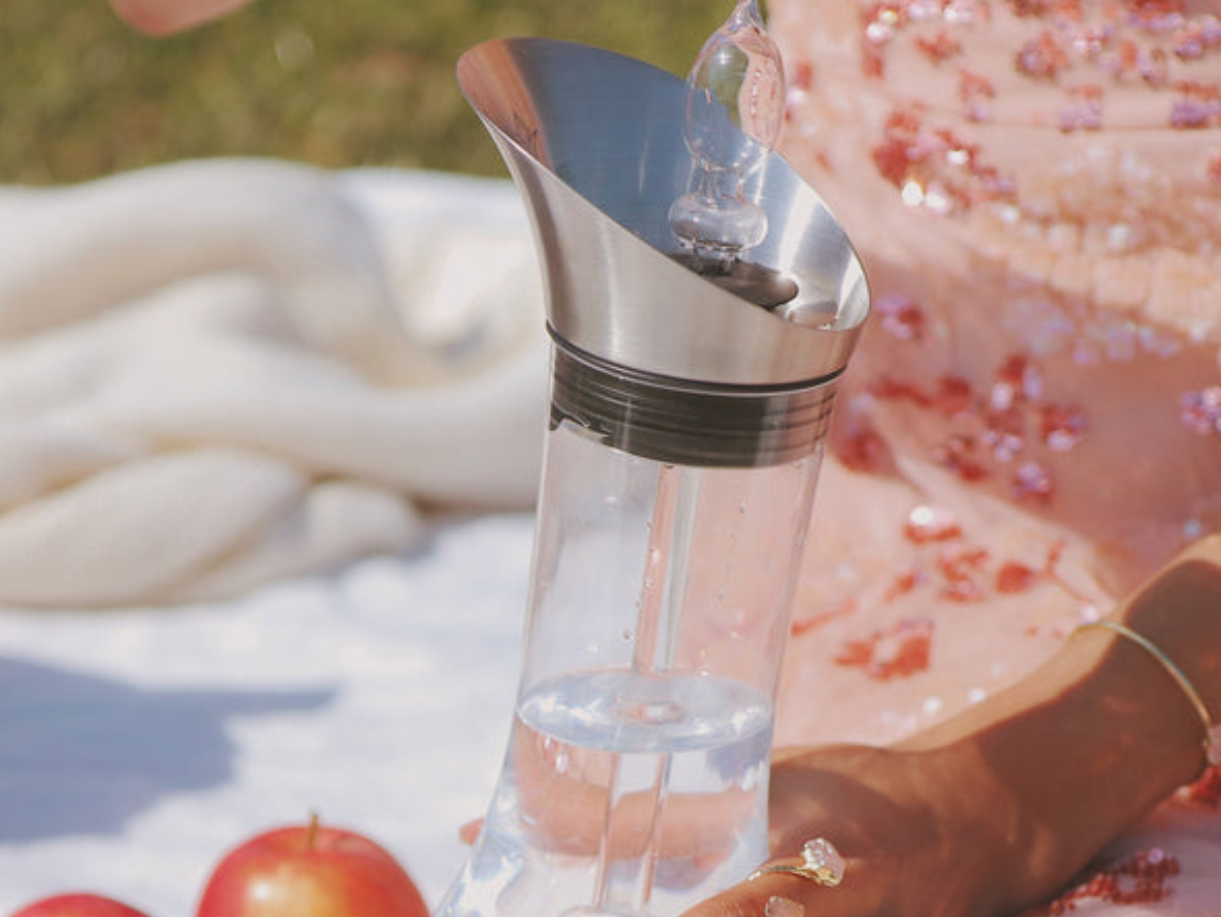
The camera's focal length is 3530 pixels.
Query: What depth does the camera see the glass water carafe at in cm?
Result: 81.4 centimetres.
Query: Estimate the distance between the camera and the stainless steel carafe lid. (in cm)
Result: 74.9 centimetres.
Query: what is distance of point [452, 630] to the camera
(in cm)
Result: 142.9 centimetres.
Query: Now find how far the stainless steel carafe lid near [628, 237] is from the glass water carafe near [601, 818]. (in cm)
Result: 14.0 centimetres.
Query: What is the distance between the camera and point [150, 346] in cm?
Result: 151.1 centimetres.
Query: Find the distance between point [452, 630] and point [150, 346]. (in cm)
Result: 19.7 centimetres.
